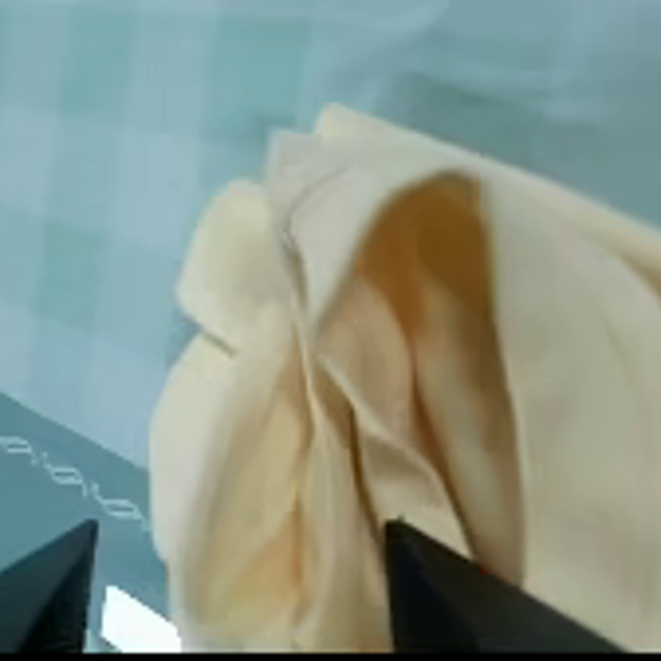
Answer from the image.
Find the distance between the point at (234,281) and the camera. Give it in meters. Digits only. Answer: 0.289
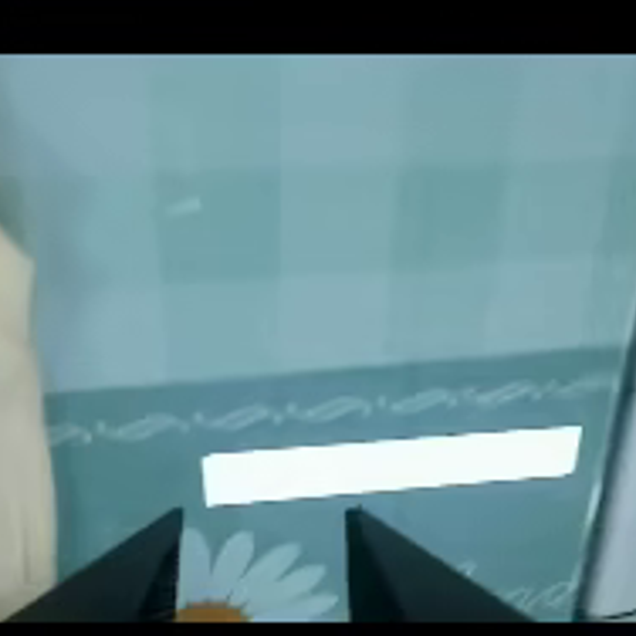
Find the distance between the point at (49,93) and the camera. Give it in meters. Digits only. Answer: 0.231
